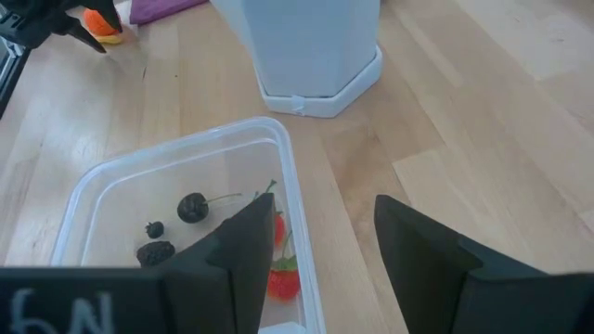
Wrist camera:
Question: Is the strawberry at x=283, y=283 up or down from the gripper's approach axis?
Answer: down

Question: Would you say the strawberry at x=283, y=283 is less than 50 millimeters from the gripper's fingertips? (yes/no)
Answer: no

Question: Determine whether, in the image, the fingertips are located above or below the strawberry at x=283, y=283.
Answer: above

